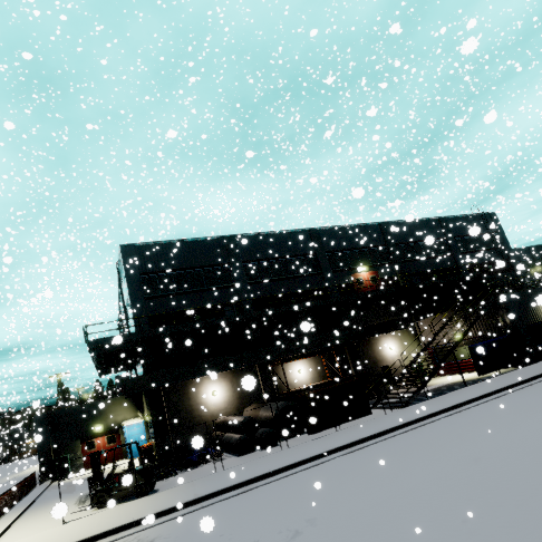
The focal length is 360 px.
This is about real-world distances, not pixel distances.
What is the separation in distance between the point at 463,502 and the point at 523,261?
249ft

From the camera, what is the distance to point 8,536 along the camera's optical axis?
12.3 m

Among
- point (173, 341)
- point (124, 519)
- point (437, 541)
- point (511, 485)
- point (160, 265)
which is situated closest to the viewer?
point (437, 541)

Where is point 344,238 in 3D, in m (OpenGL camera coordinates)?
(6.52, 2.82, -33.85)

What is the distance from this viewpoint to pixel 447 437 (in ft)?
42.6

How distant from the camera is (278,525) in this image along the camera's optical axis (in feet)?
27.8

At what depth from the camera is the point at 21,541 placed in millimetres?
10831

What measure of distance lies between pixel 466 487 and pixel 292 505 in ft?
14.5

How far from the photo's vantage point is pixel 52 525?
12428mm

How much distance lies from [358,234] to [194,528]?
2918cm

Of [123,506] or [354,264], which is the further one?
[354,264]

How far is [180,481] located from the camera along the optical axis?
9294mm

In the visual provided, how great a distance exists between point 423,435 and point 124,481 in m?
12.9

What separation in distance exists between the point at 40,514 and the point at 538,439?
1982 cm

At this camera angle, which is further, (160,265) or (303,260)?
(303,260)

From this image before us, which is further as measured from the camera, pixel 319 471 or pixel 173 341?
pixel 173 341

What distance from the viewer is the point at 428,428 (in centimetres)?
1491

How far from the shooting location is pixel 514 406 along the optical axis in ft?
50.6

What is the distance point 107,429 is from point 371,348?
23.0m

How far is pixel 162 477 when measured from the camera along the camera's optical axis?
16.0 metres

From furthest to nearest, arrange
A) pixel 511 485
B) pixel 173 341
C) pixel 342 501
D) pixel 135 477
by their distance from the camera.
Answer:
1. pixel 173 341
2. pixel 135 477
3. pixel 342 501
4. pixel 511 485

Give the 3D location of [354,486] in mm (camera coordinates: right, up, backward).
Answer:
(2385, -6292, -10087)

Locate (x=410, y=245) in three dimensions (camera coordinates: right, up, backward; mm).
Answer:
(13611, 2245, -37052)
